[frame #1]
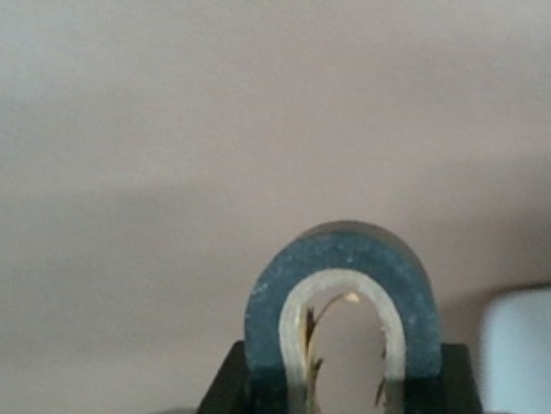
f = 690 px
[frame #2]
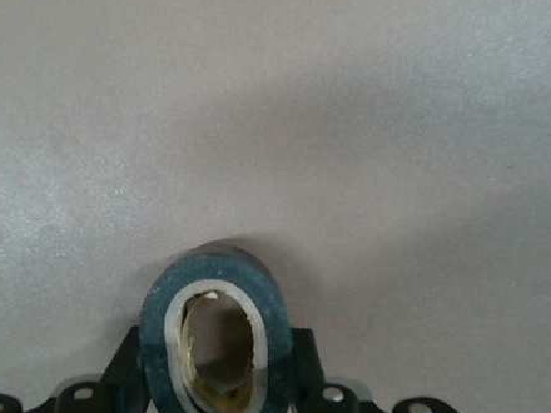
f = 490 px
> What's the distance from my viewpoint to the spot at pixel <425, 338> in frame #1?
13.6cm
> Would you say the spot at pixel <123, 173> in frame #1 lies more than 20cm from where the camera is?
yes
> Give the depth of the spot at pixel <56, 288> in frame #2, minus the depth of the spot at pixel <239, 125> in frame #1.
-12.6cm
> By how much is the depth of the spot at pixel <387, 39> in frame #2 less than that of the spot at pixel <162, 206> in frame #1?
13.8cm
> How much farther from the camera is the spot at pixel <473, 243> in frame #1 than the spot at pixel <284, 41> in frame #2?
13.6cm
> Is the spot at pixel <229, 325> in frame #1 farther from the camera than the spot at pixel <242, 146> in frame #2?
yes
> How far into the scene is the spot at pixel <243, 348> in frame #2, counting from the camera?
15.8cm
